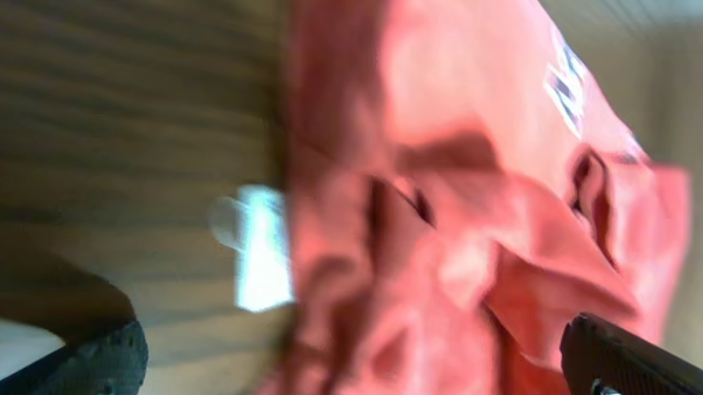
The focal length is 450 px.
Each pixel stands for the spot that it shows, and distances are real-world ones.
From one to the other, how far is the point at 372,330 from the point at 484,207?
5.4cm

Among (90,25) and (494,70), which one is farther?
(494,70)

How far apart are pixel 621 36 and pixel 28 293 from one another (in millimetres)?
393

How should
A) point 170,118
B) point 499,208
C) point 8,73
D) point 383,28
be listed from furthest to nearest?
1. point 499,208
2. point 383,28
3. point 170,118
4. point 8,73

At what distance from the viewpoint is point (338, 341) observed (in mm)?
128

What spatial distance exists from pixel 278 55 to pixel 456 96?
73mm

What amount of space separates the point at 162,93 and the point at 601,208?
0.250m

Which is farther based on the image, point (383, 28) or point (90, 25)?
point (383, 28)

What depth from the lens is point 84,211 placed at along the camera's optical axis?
90mm

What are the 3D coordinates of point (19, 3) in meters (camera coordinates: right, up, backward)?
(-0.060, 0.035, -0.079)

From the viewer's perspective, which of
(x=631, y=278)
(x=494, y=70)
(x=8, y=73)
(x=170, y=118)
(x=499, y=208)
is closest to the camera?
(x=8, y=73)

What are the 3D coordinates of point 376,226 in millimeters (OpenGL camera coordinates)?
(8, -8, -133)

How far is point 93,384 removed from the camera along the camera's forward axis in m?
0.079

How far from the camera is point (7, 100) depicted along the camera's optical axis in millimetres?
79

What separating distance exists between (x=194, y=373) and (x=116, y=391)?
2.6 cm

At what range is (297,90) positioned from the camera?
12.3 cm

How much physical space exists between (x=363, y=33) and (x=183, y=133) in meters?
0.056

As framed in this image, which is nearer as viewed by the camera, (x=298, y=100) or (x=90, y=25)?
(x=90, y=25)

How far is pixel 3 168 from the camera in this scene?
0.263ft

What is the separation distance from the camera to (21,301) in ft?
0.278

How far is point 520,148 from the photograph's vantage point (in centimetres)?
20.3

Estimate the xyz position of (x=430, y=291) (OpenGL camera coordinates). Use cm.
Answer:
(2.5, -2.9, -14.0)

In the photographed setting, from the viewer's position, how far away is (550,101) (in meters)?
0.217
